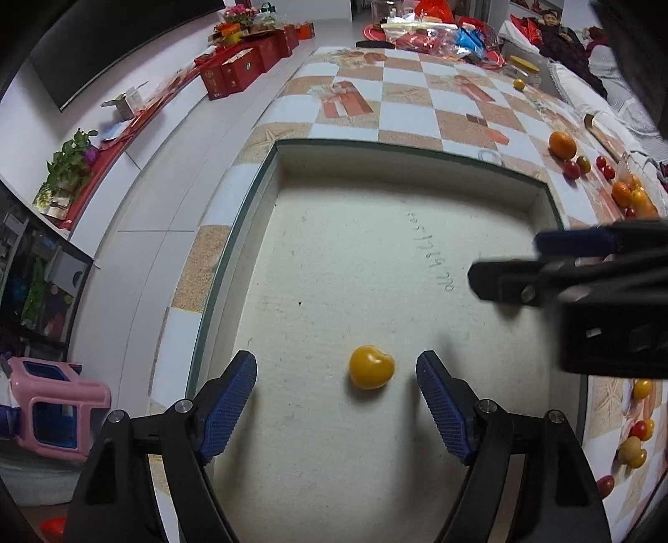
is the point at (454,414) further away than 100 mm from cam
(A) Yes
(B) No
(B) No
Can you tell how far the point at (476,101) is from the camera?
(A) 242 mm
(B) 116 mm
(C) 349 mm
(D) 167 mm
(A) 242 mm
How far apart, point to point, are the point at (246,99) and the point at (395,474)?
(A) 2701 mm
(B) 1902 mm
(C) 3834 mm
(B) 1902 mm
Can you tell how far the point at (272,67) is from the camera?
(A) 6089 mm
(B) 3848 mm
(C) 1536 mm
(D) 2431 mm
(C) 1536 mm
